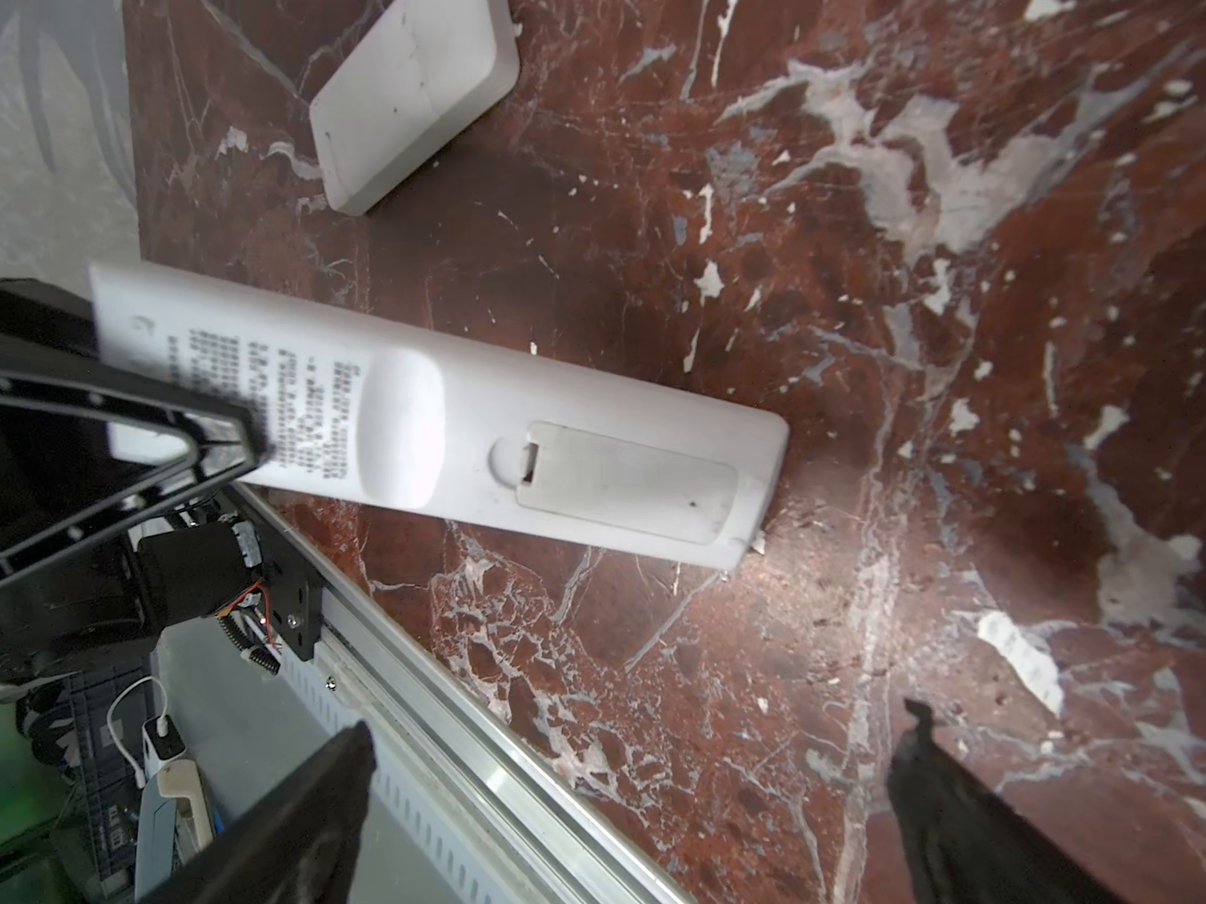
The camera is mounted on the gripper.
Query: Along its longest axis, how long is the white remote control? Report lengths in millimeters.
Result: I'd guess 174 millimeters.
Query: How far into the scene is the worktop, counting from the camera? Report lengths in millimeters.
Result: 128 millimeters, roughly.
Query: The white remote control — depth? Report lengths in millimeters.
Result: Around 135 millimeters.
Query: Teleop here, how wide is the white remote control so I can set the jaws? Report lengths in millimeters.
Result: My estimate is 47 millimeters.
